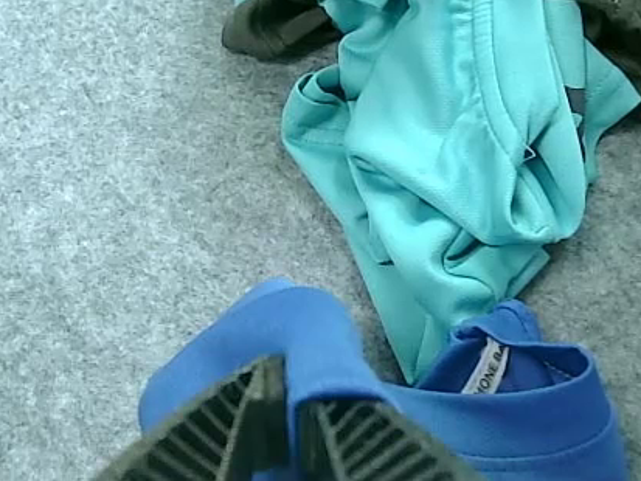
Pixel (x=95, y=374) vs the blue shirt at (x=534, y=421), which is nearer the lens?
blue shirt at (x=534, y=421)
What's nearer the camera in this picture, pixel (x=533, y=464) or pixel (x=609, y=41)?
pixel (x=533, y=464)
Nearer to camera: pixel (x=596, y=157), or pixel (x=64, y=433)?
pixel (x=64, y=433)
